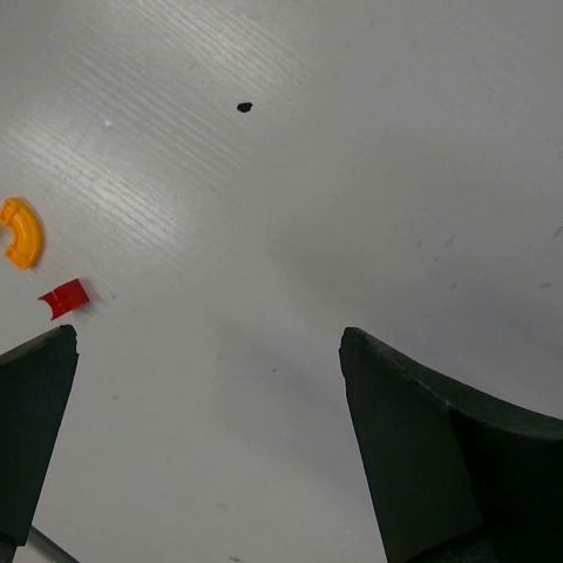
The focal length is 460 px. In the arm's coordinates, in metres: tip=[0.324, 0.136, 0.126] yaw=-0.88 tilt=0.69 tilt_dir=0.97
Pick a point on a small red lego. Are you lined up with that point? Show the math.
Small red lego: at (66, 298)
Spot straight below the gripper: (260, 269)
Error right in the picture ≈ -0.112 m
Error up in the picture ≈ -0.020 m
Picture right, in the arm's axes = (cos(yaw), sin(yaw)) = (cos(-0.88), sin(-0.88)) = (0.637, -0.771)
Picture up, in the arm's axes = (-sin(yaw), cos(yaw)) = (0.771, 0.637)
Move = error right × picture right + error up × picture up = -0.112 × (0.637, -0.771) + (-0.020) × (0.771, 0.637) = (-0.087, 0.074) m
Goal = tip + move = (0.324, 0.136) + (-0.087, 0.074) = (0.237, 0.210) m
Distance to move = √((-0.087)² + 0.074²) = 0.114 m
Lined up (within 0.02 m)? 0.114 ≥ 0.02, so no
